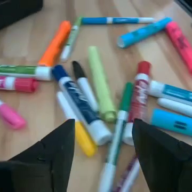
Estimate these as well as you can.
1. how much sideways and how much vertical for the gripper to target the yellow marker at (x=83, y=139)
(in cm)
You'd go 1.5 cm left and 4.1 cm down.
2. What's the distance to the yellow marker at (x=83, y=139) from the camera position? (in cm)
It's 16.8 cm away.
